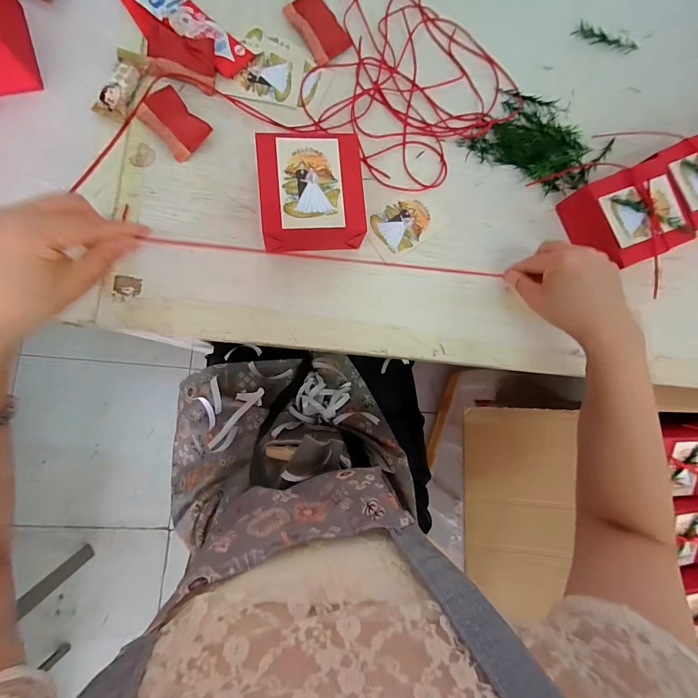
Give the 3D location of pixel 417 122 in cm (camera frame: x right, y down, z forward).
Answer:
(8.1, -26.7, 41.5)

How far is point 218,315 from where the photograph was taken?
36.4 centimetres

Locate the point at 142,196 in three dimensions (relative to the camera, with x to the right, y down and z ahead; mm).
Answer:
(-215, -159, 367)

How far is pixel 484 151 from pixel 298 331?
31.3 cm

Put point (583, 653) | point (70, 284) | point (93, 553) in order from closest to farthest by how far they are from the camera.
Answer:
point (583, 653) → point (70, 284) → point (93, 553)

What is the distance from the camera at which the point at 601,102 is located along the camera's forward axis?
0.48 metres

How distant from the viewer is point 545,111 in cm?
43.2

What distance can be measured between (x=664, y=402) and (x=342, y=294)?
0.65 metres

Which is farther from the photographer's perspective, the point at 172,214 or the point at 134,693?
the point at 172,214

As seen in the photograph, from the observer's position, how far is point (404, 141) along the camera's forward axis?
1.354 feet

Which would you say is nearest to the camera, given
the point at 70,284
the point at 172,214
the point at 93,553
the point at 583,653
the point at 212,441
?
the point at 583,653

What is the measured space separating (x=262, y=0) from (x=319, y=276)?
330mm

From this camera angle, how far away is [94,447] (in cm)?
102.8

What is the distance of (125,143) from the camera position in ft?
1.20

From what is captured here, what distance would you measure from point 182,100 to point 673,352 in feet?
2.16

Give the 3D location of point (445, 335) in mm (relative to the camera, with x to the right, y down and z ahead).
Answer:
(108, -15, 397)

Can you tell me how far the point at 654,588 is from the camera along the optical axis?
287mm

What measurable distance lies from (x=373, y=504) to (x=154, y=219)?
357 mm

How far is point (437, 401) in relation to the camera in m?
1.14

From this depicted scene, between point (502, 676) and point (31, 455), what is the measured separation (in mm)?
1239

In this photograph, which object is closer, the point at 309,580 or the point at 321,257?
the point at 309,580

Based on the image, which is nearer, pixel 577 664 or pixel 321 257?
pixel 577 664

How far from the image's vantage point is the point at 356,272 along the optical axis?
38.4 centimetres
